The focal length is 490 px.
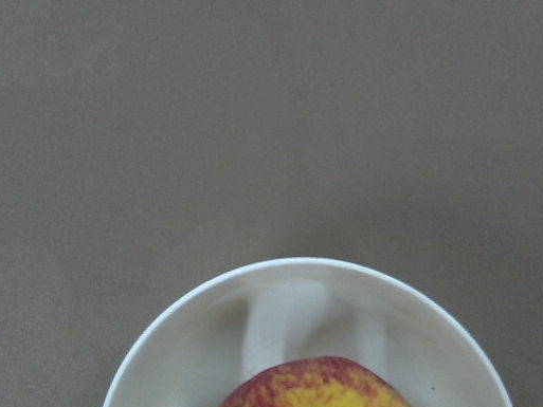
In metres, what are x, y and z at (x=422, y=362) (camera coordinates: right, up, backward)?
(0.052, -0.054, -0.168)

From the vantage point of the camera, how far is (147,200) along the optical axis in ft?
0.611

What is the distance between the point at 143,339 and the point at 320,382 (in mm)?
50

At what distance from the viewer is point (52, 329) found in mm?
187

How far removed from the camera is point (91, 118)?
0.188 meters

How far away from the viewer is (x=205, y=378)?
17.3 cm

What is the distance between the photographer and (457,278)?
179 millimetres

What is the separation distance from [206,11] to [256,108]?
4.2cm

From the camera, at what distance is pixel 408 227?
18.0cm

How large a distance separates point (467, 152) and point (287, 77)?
0.072 metres

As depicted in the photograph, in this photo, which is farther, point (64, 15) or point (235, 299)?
point (64, 15)

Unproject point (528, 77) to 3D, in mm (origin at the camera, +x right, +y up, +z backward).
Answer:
(95, 46, -180)

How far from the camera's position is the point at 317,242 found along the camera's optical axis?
182 millimetres

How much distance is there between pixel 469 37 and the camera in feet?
0.596

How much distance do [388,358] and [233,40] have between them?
0.130 m

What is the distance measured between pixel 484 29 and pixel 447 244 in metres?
0.081

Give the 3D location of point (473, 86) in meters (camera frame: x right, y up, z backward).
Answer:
(0.075, 0.043, -0.181)

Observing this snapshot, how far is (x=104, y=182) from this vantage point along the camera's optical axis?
0.615 ft
